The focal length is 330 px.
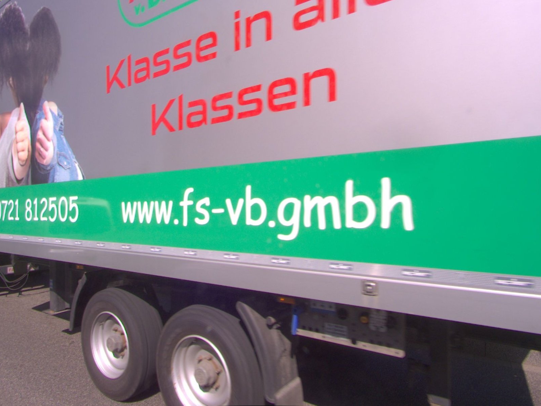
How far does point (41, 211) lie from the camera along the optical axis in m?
5.76

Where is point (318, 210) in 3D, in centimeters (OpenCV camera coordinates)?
(22, 3, 154)

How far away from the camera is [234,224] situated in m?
1.88

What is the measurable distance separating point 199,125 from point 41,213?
5.31 m

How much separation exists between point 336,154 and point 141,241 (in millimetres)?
1513

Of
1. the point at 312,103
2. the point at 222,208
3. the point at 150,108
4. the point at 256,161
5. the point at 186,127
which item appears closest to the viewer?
the point at 312,103

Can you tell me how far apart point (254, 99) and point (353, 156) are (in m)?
0.55

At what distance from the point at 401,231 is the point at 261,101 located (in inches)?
35.9

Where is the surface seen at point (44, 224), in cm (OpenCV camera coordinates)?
(-402, 36, 575)

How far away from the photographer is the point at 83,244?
2574mm

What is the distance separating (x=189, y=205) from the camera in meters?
2.05

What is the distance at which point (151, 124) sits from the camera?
87.0 inches

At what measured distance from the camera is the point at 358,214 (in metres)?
1.44

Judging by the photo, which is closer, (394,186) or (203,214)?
(394,186)

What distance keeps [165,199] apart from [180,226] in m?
0.21

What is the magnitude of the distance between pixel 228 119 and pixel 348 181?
74 centimetres

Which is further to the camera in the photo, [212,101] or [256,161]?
[212,101]

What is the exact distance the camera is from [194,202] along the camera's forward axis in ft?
6.65

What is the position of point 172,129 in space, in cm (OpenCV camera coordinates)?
(-63, -46, 213)

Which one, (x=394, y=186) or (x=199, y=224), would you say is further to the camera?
(x=199, y=224)

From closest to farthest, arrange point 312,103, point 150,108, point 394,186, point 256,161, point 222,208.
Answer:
point 394,186
point 312,103
point 256,161
point 222,208
point 150,108

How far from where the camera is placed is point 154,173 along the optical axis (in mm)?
2234

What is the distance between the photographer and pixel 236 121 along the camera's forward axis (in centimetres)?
170
